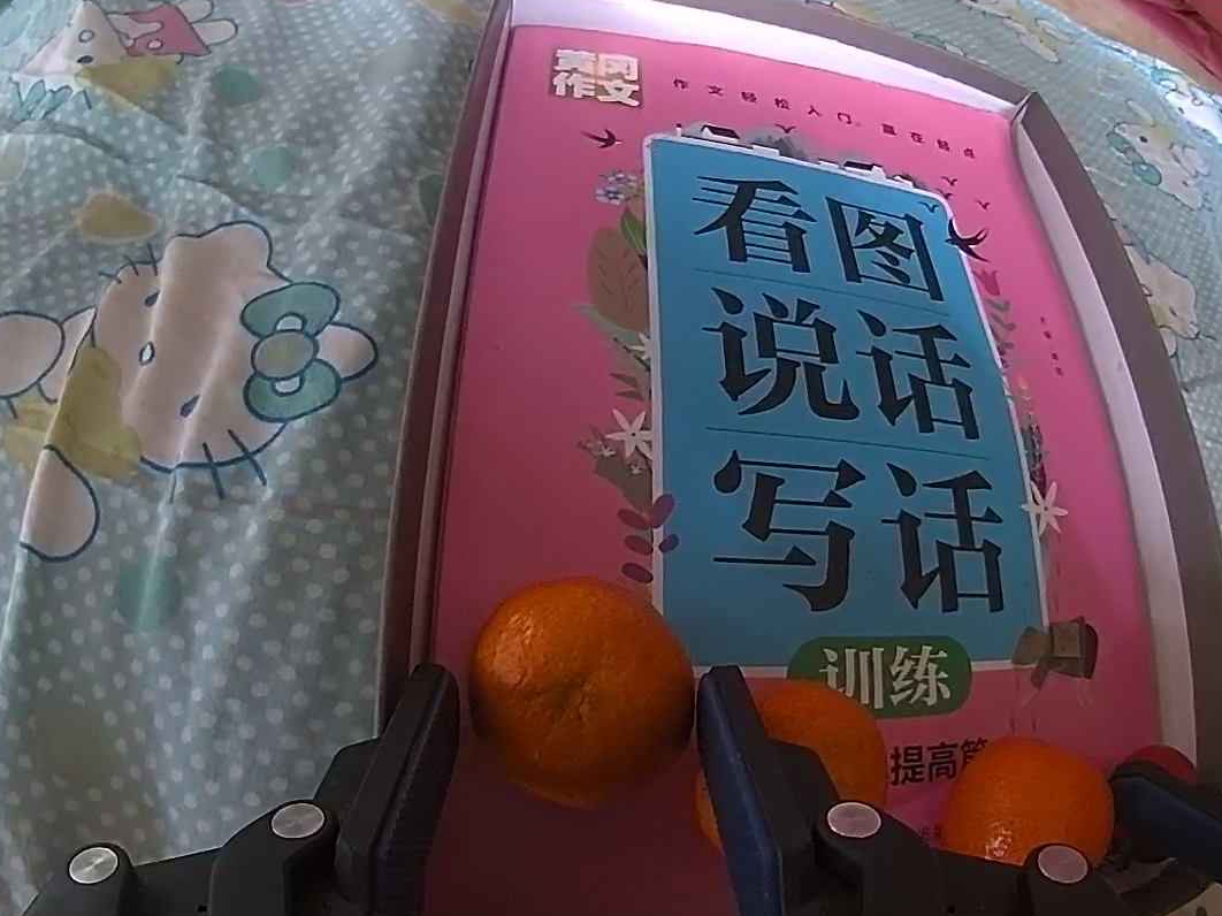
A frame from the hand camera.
Ignore everything else; how wide is the orange at [582, 682]?
A. 1.4 inches
B. 0.7 inches
Answer: A
Which lies at a shorter distance from the camera: the orange at [582, 682] or the turquoise polka-dot sheet at [45, 397]?
A. the turquoise polka-dot sheet
B. the orange
Answer: B
How far is the turquoise polka-dot sheet at [45, 397] located from the orange at [582, 682]?
A. 3.0 inches
B. 6.2 inches
Answer: B
